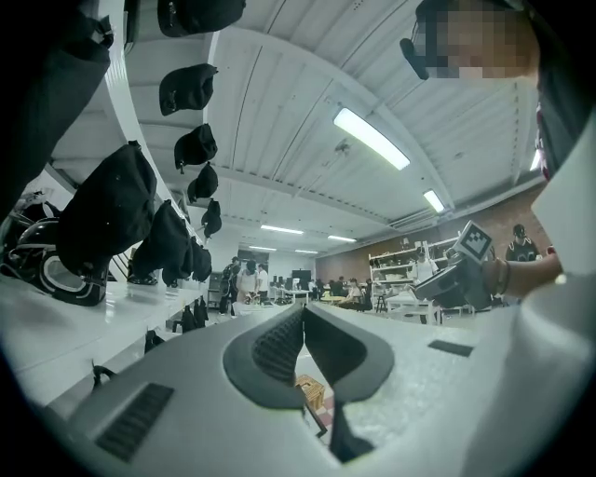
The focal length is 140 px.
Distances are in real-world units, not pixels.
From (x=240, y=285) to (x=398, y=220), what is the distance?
4.529 metres

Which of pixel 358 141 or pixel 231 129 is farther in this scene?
pixel 358 141

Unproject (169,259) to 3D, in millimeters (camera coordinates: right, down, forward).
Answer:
(-378, 73, 320)

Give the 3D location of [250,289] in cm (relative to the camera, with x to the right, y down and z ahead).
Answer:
(-85.5, 96.9, 230.6)

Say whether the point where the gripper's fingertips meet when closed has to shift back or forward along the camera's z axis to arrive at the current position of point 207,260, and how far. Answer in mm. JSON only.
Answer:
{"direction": "forward", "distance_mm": 832}

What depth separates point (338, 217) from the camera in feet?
12.536

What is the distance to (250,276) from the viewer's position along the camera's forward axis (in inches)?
92.90

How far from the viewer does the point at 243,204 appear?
321.4cm

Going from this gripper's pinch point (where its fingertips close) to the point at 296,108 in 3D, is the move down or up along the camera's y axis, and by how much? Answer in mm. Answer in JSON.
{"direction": "up", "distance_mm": 1445}

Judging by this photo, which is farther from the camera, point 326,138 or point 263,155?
point 263,155

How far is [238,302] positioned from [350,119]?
2804 mm

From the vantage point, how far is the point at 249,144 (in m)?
1.691

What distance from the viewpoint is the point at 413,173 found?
78.85 inches

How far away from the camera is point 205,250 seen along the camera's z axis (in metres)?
0.956

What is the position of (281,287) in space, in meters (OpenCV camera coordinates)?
(-0.612, 1.836, 4.652)

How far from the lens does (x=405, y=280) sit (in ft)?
11.135

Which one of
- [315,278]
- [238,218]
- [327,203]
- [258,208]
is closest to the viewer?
[327,203]

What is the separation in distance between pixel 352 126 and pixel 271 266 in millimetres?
4385

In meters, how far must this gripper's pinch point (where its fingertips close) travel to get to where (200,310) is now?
1.145

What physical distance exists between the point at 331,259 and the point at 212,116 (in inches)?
195.05

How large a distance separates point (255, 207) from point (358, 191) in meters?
2.424

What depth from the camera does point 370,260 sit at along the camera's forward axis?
4419 mm

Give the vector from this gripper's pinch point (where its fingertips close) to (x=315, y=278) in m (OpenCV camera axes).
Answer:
(0.589, 1.590, 5.005)

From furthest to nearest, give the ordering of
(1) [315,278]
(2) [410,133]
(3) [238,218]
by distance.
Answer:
(1) [315,278], (3) [238,218], (2) [410,133]

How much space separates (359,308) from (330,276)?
1.828 meters

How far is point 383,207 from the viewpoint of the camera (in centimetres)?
326.4

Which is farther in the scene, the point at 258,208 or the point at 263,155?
the point at 258,208
